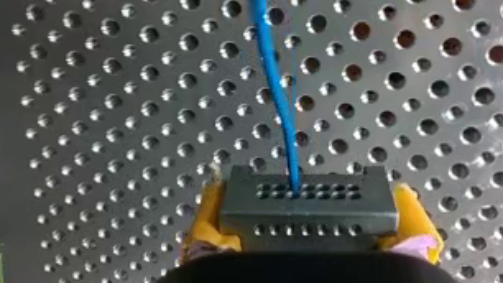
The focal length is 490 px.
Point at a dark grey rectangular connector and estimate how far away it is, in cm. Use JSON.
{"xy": [331, 218], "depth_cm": 11.3}
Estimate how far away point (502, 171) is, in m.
0.243
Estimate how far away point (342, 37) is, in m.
0.225
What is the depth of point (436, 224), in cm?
26.1
